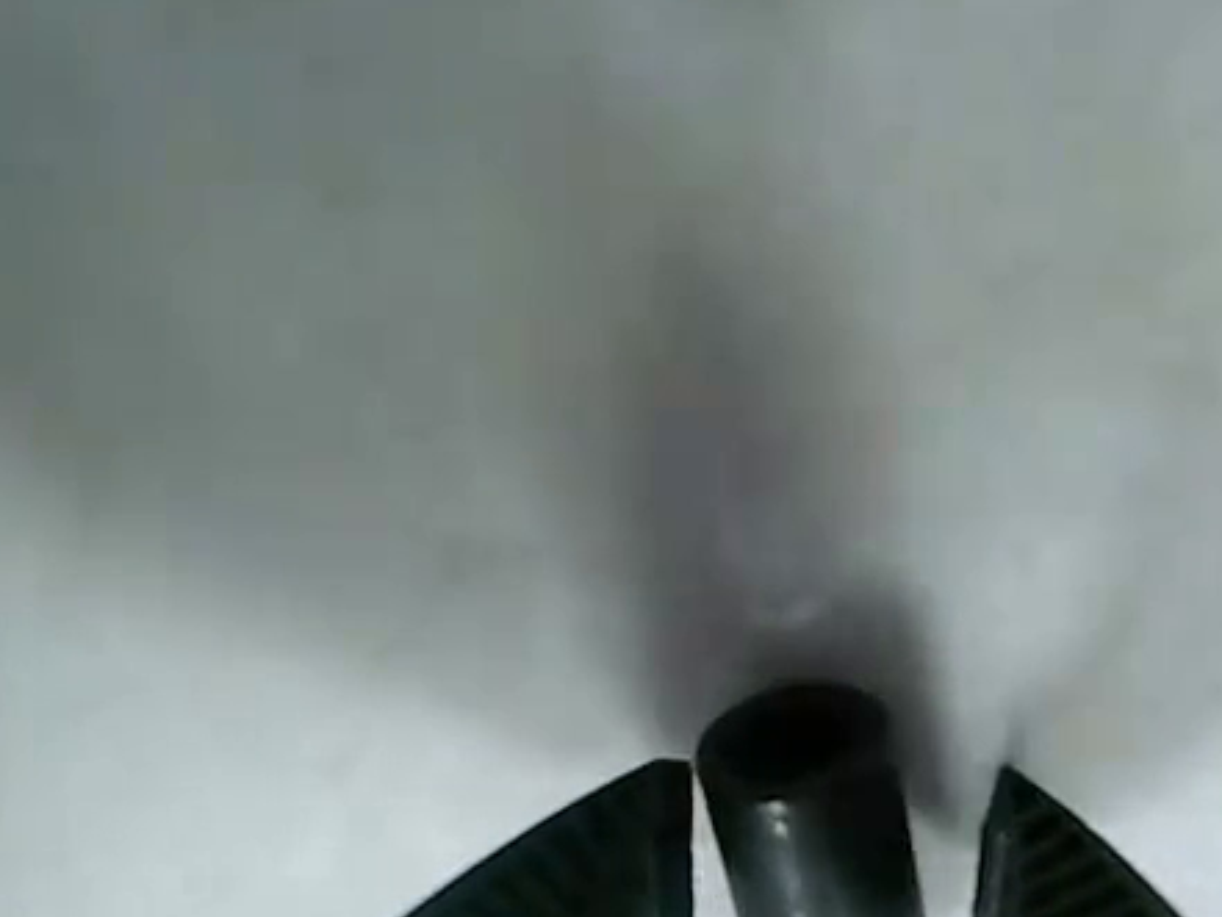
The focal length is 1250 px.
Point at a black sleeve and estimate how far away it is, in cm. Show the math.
Pixel: (818, 910)
Endpoints: (734, 903), (914, 858)
Apparent size = sqrt((914 - 734)**2 + (903 - 858)**2) = 186 px
Real size ~ 1.8 cm
Depth = focal length * real size / apparent size = 1250 * 1.8 / 186 = 12.1 cm
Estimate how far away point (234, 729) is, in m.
0.13
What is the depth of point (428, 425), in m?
0.10
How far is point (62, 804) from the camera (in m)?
0.14
